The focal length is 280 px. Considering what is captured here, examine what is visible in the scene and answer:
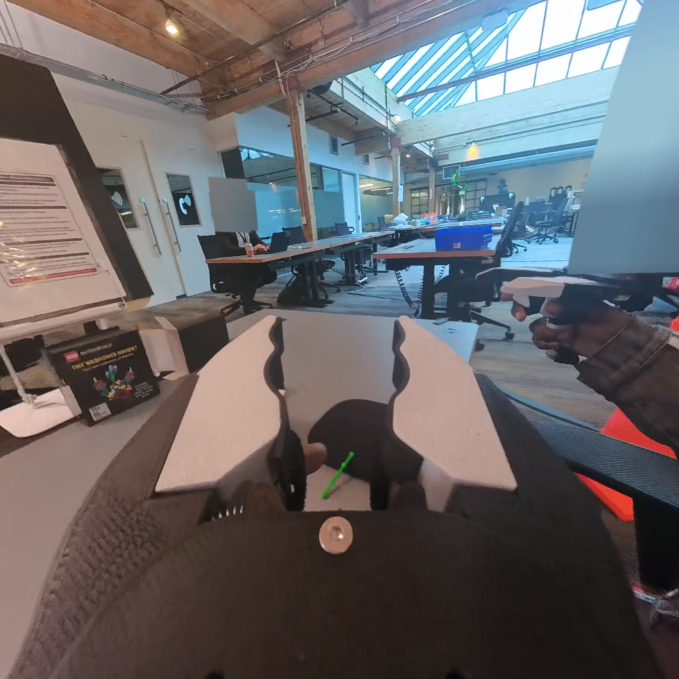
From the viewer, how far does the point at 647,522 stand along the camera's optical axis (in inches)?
13.48

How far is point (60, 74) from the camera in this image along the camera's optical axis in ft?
11.23

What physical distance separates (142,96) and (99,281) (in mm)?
5457

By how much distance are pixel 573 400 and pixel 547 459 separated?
1917 millimetres

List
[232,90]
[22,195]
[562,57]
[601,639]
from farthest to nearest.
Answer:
[562,57]
[232,90]
[22,195]
[601,639]

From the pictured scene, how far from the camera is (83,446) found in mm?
421

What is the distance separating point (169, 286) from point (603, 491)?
5.65m

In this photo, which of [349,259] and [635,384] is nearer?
[635,384]

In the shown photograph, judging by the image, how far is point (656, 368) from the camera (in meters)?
0.28

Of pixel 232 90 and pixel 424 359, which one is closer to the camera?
pixel 424 359

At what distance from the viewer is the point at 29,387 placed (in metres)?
2.21

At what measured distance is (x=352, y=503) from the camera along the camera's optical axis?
295 millimetres

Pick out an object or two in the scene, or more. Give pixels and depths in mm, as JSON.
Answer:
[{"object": "thin green Lego stem", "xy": [337, 475], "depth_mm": 312}, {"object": "grey table", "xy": [54, 477], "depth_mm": 366}]

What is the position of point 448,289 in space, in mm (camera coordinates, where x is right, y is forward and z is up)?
(876, 2280, 403)

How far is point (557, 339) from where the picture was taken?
328mm

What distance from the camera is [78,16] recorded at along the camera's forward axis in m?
3.09

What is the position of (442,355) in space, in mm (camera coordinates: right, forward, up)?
(36, 99, -5)

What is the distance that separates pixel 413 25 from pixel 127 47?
3.52m
